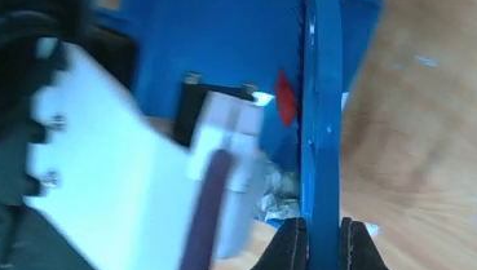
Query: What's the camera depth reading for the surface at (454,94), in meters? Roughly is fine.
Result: Approximately 0.24 metres.
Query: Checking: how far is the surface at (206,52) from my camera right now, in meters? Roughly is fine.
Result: Approximately 0.29 metres.
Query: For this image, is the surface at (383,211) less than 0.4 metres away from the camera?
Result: Yes.
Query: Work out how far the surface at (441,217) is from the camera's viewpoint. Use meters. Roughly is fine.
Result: Approximately 0.26 metres.
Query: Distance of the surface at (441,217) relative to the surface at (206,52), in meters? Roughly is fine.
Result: Approximately 0.14 metres.
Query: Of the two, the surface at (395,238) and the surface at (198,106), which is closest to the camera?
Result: The surface at (198,106).
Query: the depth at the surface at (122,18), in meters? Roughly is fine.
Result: Approximately 0.28 metres.
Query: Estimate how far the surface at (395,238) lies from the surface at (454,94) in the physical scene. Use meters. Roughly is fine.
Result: Approximately 0.08 metres.
